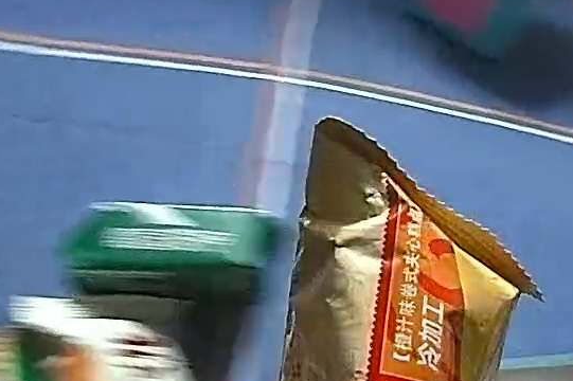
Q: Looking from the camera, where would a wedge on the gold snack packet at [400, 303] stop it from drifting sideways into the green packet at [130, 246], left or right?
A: left
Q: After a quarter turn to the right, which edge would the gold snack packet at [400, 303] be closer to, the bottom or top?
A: bottom
